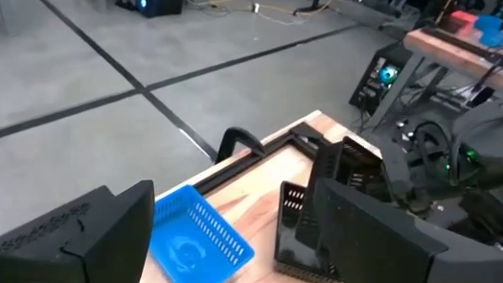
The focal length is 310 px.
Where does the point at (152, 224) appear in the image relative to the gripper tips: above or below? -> below
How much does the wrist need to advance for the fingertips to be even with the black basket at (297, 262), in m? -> 0.258m
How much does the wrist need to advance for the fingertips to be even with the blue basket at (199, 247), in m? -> 0.305m
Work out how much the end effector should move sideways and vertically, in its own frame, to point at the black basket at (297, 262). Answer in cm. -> 11.9cm to the right, 25.9cm down
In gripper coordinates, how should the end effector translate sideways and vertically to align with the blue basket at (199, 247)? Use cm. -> 2.2cm to the left, 27.2cm down
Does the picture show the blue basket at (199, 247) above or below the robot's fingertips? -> below
